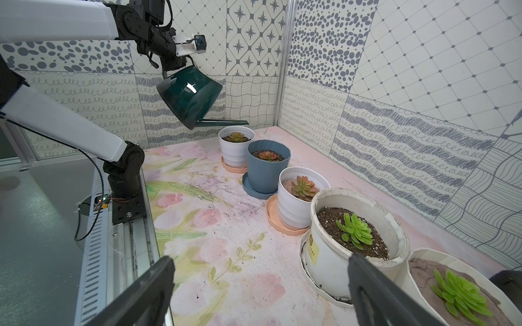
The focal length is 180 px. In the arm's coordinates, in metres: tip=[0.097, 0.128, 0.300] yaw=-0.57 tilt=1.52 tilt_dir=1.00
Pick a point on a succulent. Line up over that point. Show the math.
Succulent: at (460, 294)
Spot straight below the gripper: below the image
Offset right in the image ≈ 0.308 m
Offset up in the image ≈ 0.085 m
Image right, in the arm's axes = (cos(yaw), sin(yaw)) = (cos(-0.57), sin(-0.57)) = (0.842, -0.540)
Image up, in the arm's axes = (-sin(yaw), cos(yaw)) = (0.540, 0.842)
Move = offset right × image right + offset up × image up = 0.308 × (0.842, -0.540) + 0.085 × (0.540, 0.842) = (0.305, -0.095) m
Target = tip + move = (0.097, 0.128) + (0.305, -0.095) = (0.402, 0.033) m
Length of the move = √(0.305² + (-0.095)²) = 0.319 m
Lined up before the move (within 0.02 m)? 0.319 ≥ 0.02, so no
